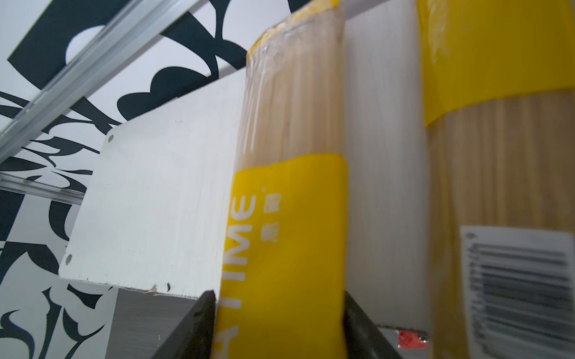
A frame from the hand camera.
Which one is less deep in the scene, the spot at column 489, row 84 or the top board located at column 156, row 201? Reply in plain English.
In the comparison between the spot at column 489, row 84 and the top board located at column 156, row 201, the closer to the camera is the spot at column 489, row 84.
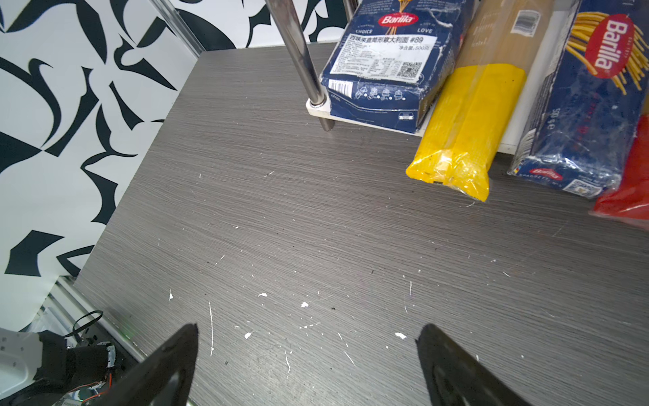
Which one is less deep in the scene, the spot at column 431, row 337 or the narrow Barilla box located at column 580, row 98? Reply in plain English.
In the comparison between the spot at column 431, row 337 and the narrow Barilla box located at column 580, row 98, the closer to the camera is the spot at column 431, row 337.
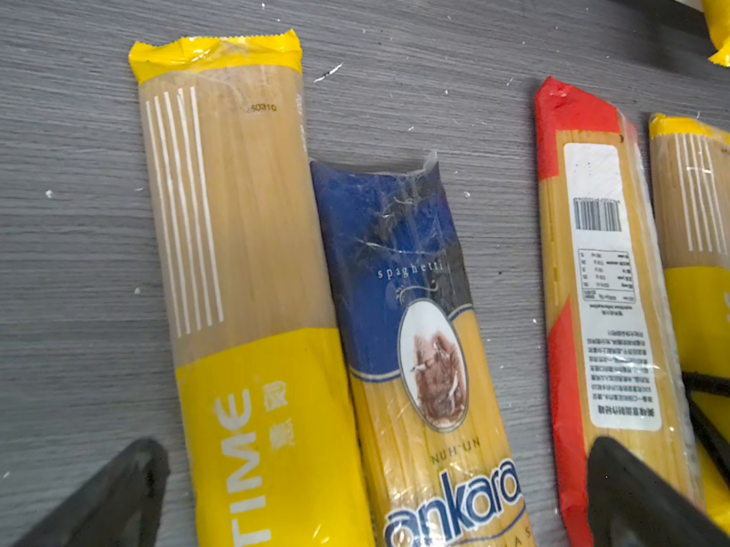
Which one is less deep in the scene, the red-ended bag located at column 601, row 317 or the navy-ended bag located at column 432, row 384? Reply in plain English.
In the comparison between the red-ended bag located at column 601, row 317 and the navy-ended bag located at column 432, row 384, the closer to the camera is the navy-ended bag.
